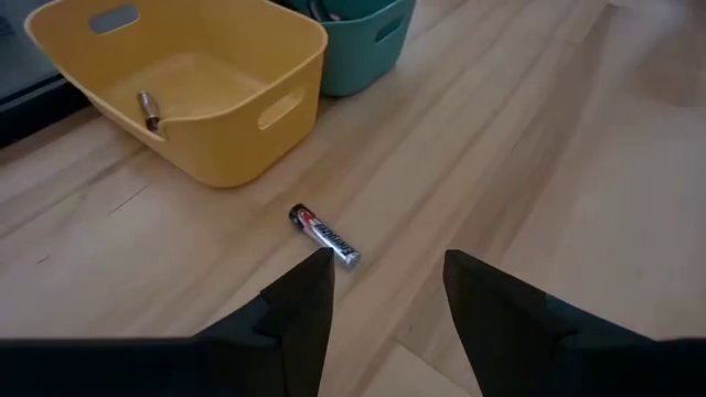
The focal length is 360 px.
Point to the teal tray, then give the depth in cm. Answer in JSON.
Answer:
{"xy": [359, 44], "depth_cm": 21.7}

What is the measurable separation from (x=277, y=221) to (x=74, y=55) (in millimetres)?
165

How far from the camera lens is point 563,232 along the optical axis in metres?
0.192

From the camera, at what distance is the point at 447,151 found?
0.227m

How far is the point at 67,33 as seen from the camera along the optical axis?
0.211m

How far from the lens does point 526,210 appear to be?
20.0cm

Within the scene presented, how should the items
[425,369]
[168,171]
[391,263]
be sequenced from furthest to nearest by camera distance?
[168,171] > [391,263] > [425,369]

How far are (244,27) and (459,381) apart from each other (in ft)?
0.768

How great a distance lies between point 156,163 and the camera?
21.2 cm

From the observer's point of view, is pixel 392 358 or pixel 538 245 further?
pixel 538 245

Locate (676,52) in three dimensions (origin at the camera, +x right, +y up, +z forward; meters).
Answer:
(0.280, 0.131, 0.309)

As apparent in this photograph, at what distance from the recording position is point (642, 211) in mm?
202

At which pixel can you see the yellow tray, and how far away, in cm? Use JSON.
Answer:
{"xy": [189, 89], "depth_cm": 24.9}

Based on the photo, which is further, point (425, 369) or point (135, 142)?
point (135, 142)

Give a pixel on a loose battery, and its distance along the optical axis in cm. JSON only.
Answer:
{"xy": [323, 234], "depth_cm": 17.8}

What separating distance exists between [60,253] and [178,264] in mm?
60

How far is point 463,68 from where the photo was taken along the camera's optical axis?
28.4 centimetres

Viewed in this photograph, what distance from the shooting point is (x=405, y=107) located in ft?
0.826

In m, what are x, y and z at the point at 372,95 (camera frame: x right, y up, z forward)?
(0.012, 0.077, 0.259)

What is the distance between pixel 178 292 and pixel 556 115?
0.263 m
